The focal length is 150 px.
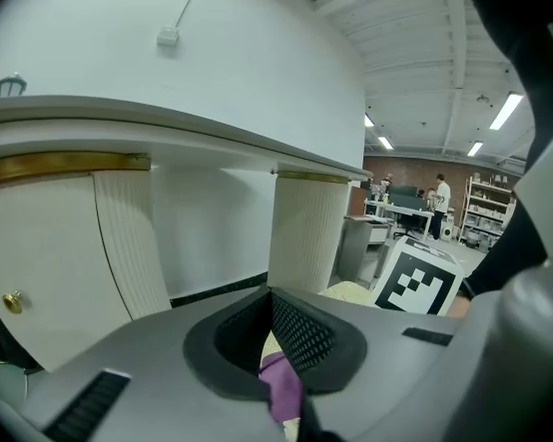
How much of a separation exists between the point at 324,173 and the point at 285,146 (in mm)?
225

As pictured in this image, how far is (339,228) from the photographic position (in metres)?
0.54

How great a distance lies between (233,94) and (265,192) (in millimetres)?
530

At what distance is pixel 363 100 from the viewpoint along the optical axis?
1.32m

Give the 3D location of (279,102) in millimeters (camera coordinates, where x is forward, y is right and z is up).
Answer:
(723, 24, 683)

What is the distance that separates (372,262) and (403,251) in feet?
4.95

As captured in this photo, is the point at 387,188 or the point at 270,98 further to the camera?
the point at 387,188

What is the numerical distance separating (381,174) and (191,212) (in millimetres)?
6276

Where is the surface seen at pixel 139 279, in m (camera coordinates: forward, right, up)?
(0.192, -0.230, -0.103)

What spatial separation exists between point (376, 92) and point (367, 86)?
0.829ft

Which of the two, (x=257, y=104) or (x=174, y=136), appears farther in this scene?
(x=257, y=104)

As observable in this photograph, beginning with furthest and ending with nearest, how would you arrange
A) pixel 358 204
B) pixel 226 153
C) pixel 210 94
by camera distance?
1. pixel 358 204
2. pixel 210 94
3. pixel 226 153

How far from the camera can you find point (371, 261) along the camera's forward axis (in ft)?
4.33

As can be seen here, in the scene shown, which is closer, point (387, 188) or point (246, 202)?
point (246, 202)

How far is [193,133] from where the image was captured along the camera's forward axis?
0.13m

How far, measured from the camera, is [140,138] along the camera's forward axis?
0.300 ft

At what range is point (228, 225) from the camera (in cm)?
74.0

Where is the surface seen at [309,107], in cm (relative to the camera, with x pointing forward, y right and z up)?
(86.6, 23.5, 77.8)

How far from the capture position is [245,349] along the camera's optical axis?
7.7 centimetres

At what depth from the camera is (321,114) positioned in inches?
37.62

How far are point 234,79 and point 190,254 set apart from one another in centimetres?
87.9

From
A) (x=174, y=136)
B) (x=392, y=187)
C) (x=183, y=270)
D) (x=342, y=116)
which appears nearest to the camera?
(x=174, y=136)

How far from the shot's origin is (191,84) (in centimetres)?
43.9
